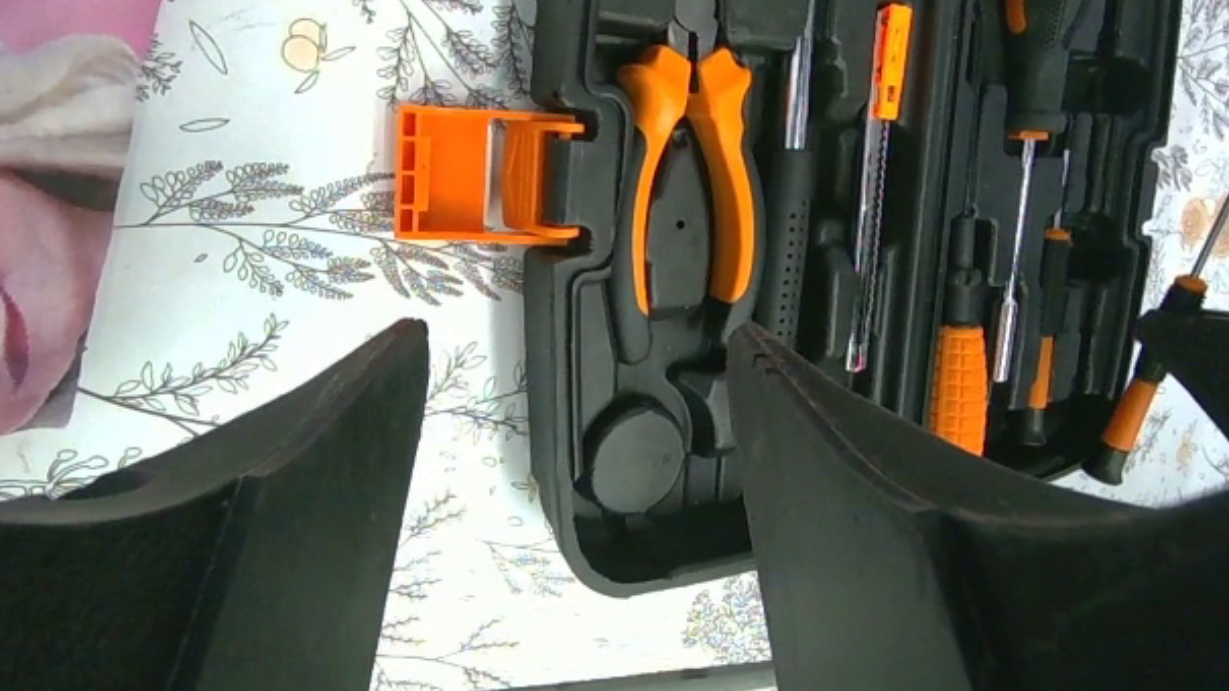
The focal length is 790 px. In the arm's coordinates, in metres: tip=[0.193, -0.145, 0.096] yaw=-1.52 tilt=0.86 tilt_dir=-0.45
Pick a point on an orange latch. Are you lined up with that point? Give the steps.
Orange latch: at (441, 151)
Spot straight below the gripper: (425, 265)
Offset right in the picture ≈ 0.003 m
Offset up in the picture ≈ 0.033 m
Picture right, in the arm's axes = (cos(yaw), sin(yaw)) = (cos(-1.52), sin(-1.52)) = (0.051, -0.999)
Picture up, in the arm's axes = (-sin(yaw), cos(yaw)) = (0.999, 0.051)
Move = offset right × picture right + offset up × picture up = 0.003 × (0.051, -0.999) + 0.033 × (0.999, 0.051) = (0.033, -0.001) m
New position = tip + move = (0.193, -0.145) + (0.033, -0.001) = (0.226, -0.146) m
Length of the move = √(0.033² + (-0.001)²) = 0.033 m
Lined up (within 0.02 m)? 0.033 ≥ 0.02, so no
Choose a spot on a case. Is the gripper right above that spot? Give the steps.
Case: at (636, 460)
Spot straight below the gripper: (425, 265)
Offset right in the picture ≈ 0.060 m
Offset up in the picture ≈ -0.064 m
Picture right, in the arm's axes = (cos(yaw), sin(yaw)) = (cos(-1.52), sin(-1.52)) = (0.051, -0.999)
Picture up, in the arm's axes = (-sin(yaw), cos(yaw)) = (0.999, 0.051)
Move = offset right × picture right + offset up × picture up = 0.060 × (0.051, -0.999) + (-0.064) × (0.999, 0.051) = (-0.061, -0.063) m
New position = tip + move = (0.193, -0.145) + (-0.061, -0.063) = (0.132, -0.208) m
Length of the move = √((-0.061)² + (-0.063)²) = 0.088 m
Lined up (within 0.02 m)? 0.088 ≥ 0.02, so no
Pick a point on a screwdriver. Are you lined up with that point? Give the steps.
Screwdriver: at (1187, 293)
Spot straight below the gripper: (425, 265)
Offset right in the picture ≈ 0.306 m
Offset up in the picture ≈ -0.028 m
Picture right, in the arm's axes = (cos(yaw), sin(yaw)) = (cos(-1.52), sin(-1.52)) = (0.051, -0.999)
Picture up, in the arm's axes = (-sin(yaw), cos(yaw)) = (0.999, 0.051)
Move = offset right × picture right + offset up × picture up = 0.306 × (0.051, -0.999) + (-0.028) × (0.999, 0.051) = (-0.012, -0.307) m
New position = tip + move = (0.193, -0.145) + (-0.012, -0.307) = (0.181, -0.452) m
Length of the move = √((-0.012)² + (-0.307)²) = 0.307 m
Lined up (within 0.02 m)? 0.307 ≥ 0.02, so no
